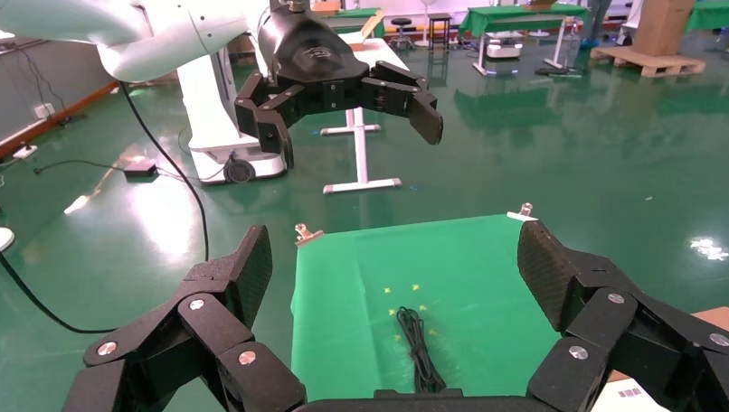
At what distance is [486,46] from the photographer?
9.223 ft

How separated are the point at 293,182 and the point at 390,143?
469mm

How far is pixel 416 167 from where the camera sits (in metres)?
1.400

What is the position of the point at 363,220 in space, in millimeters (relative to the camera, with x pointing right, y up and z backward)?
(-3, -42, -1113)

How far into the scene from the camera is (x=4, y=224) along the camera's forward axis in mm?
1177

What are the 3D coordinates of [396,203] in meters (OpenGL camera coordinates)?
(0.097, 0.006, -1.187)

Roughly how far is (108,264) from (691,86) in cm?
283.6

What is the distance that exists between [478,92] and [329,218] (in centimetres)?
143.8

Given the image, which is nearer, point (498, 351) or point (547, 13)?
point (498, 351)

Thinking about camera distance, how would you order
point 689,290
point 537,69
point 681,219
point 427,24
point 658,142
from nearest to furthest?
point 689,290, point 681,219, point 658,142, point 537,69, point 427,24

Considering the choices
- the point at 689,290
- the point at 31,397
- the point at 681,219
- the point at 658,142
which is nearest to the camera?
the point at 31,397

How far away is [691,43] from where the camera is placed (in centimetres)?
309.2

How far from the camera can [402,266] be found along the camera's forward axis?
86.8 cm

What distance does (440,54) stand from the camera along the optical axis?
121.41 inches

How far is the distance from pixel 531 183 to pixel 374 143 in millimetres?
630

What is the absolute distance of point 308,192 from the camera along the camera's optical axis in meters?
1.269

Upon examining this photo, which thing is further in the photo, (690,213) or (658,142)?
(658,142)

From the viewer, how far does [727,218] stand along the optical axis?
105.4 centimetres

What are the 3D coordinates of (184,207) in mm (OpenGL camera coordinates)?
(-558, -5, -1224)

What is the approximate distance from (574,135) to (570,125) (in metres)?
0.120

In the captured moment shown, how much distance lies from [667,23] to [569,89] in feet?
3.477

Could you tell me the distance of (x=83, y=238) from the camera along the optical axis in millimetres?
1101

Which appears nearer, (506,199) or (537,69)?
(506,199)
